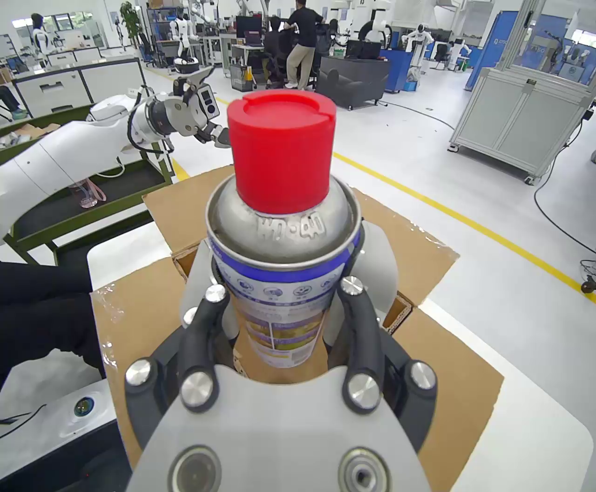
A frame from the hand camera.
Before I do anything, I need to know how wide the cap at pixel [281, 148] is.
0.030 meters
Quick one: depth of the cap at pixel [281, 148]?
About 0.059 meters from the camera.
